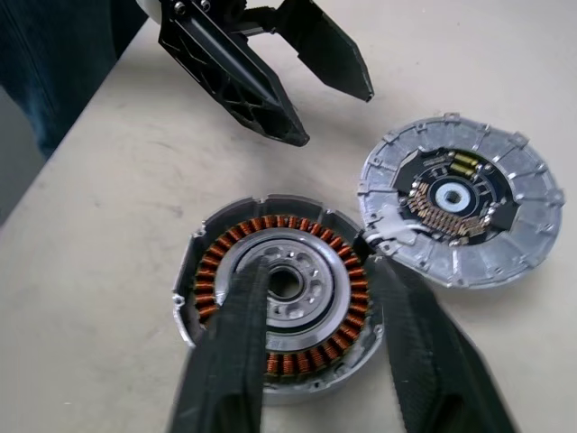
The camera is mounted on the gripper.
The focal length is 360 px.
Query: Estimate the distance that separates the surface at (274,131) and the surface at (341,289). Report lengths in inches. Round it. Write numbers in words.
Result: three inches
Query: How far does the surface at (164,261) lie from the point of view of this shot? Report lengths in inches. Round it. Write numbers in words.
Result: seven inches
Query: If I drew a straight line from the surface at (329,170) to the surface at (268,77), how long would it be? Report lengths in inches. Round it. Write numbers in words.
Result: four inches
Query: For this image, determine the depth of the surface at (391,182). Report lengths in inches. Round it. Write numbers in words.
Result: seven inches
Query: Can you tell if the surface at (341,289) is more than 10 inches away from the camera? (yes/no)
Result: no
